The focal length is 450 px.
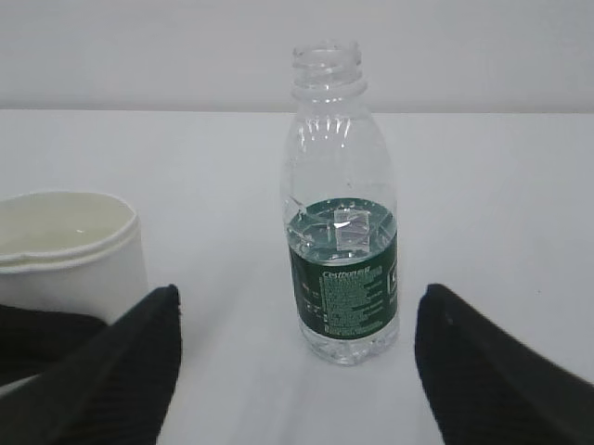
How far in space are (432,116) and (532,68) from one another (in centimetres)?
11.3

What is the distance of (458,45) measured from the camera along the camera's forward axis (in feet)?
1.635

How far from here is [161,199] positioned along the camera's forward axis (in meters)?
0.428

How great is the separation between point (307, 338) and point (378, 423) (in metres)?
0.058

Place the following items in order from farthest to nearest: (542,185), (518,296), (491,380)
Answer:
(542,185)
(518,296)
(491,380)

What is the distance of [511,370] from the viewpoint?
77mm

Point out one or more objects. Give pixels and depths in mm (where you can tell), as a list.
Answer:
- bottle [341, 213]: 212 mm
- cup [65, 245]

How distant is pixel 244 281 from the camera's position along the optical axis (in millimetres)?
328

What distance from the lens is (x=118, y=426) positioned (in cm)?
7.9

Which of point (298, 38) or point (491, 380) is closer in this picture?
point (491, 380)

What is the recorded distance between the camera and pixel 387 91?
54.5cm

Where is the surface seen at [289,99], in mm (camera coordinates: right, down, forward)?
(-13, -135, 578)

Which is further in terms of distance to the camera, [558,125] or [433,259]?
[558,125]

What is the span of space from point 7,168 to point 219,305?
352 millimetres

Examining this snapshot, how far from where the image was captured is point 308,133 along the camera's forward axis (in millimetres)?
202

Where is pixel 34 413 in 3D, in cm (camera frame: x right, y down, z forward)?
(-3.8, 3.0, 6.6)

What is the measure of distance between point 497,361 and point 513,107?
51.0cm

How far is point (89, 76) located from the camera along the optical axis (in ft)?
2.042
